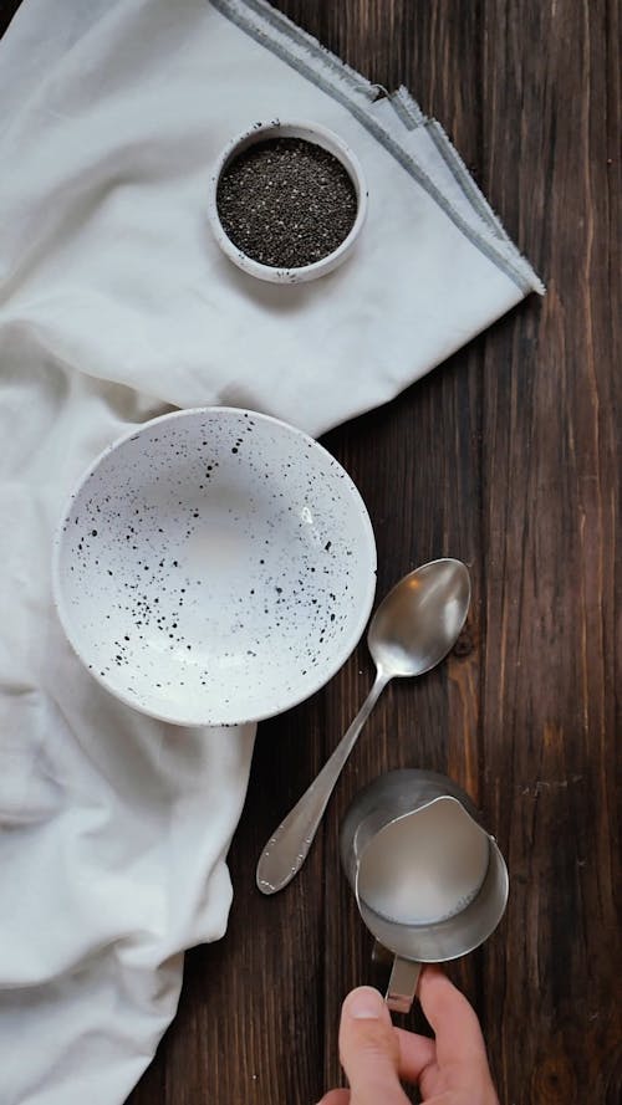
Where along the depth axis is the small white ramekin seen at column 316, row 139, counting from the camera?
The depth is 86.7cm.
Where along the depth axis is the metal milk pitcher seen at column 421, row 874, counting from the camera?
The depth is 85.0cm.
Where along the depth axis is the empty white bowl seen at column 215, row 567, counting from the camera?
The depth is 89.4cm.
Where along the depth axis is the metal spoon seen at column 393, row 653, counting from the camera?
The depth is 88.2cm.
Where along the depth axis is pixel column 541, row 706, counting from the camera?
The depth is 89.5cm.
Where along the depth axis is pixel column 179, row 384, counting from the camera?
The depth is 86.4cm.
